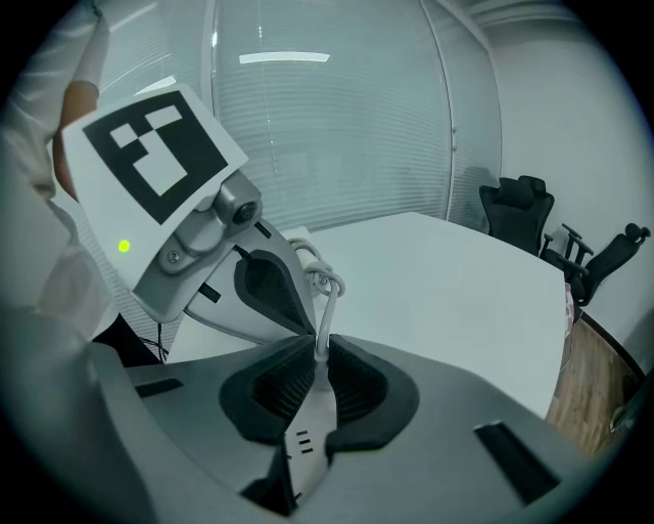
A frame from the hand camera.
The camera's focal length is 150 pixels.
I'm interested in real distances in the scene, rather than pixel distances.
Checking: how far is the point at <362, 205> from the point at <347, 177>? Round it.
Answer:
12 cm
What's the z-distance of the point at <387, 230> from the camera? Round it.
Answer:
46 cm
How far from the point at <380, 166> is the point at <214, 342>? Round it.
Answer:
72 cm
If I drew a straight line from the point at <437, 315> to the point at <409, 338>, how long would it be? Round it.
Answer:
6 cm
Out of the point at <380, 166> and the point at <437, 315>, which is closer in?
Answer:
The point at <437, 315>
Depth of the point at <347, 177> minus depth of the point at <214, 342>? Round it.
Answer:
33 cm
